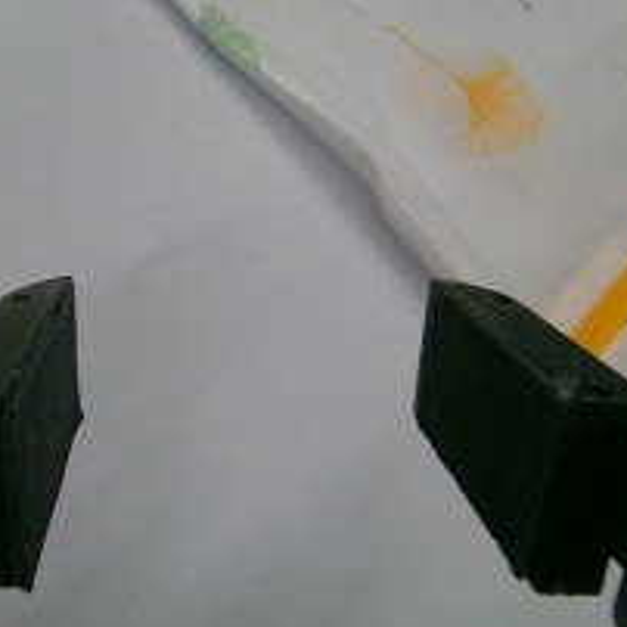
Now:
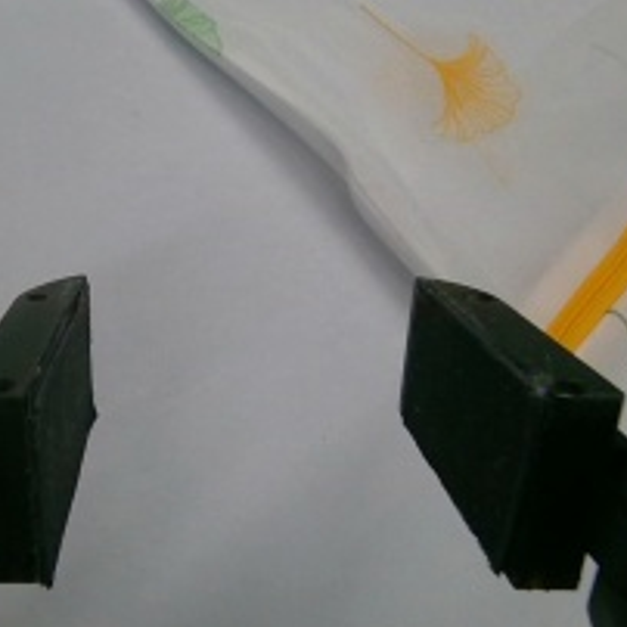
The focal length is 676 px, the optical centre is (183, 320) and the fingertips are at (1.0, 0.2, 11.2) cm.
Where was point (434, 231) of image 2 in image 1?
[462, 241]
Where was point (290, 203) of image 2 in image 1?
[320, 211]
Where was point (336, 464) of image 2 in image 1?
[351, 466]
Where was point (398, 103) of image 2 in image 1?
[426, 119]
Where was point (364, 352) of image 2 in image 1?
[386, 356]
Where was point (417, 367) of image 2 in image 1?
[432, 369]
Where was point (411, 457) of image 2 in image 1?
[426, 461]
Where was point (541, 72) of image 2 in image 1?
[563, 92]
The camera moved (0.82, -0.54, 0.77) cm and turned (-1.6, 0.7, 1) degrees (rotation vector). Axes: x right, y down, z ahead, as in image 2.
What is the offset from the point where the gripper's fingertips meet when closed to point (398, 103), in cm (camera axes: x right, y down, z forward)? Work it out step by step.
Same point in image 1: (426, 119)
Lens distortion: small
Corrected for the turn = (426, 119) rotated by (1.6, -0.7, -1) degrees = (415, 95)
Disparity in x = 415 - 398 = 17 px
Pixels from centre = 415 - 183 = 232 px
Depth = (focal length * move right - pixels from centre * move ahead) / disparity = (676 * 0.82 - 232 * 0.77) / 17 = (554.32 - 178.64) / 17 = 375.68 / 17 = 22.1 cm
Right of the camera = (x - centre x) * depth / focal length = (398 - 183) * 22.1 / 676 = 7.0 cm
Down from the camera = (y - centre y) * depth / focal length = (103 - 320) * 22.1 / 676 = -7.1 cm
Offset = (right, down, depth) - fingertips = (7.0, -7.1, 22.1) - (1.0, 0.2, 11.2) = (6.0, -7.3, 10.9) cm
Would closing now pinch that exact spot? no
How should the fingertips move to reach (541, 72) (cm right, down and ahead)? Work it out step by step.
Same point in image 1: (563, 92)
Lens distortion: small
Corrected for the turn = (563, 92) rotated by (1.6, -0.7, -1) degrees = (552, 66)
Disparity in x = 552 - 541 = 11 px
Pixels from centre = 552 - 183 = 369 px
Depth = (focal length * move right - pixels from centre * move ahead) / disparity = (676 * 0.82 - 369 * 0.77) / 11 = (554.32 - 284.13) / 11 = 270.19 / 11 = 24.6 cm
Right of the camera ~ 13.2 cm
Down from the camera ~ -9.1 cm
Offset = (right, down, depth) - fingertips = (13.2, -9.1, 24.6) - (1.0, 0.2, 11.2) = (12.2, -9.3, 13.4) cm
Would closing now pinch that exact spot? no
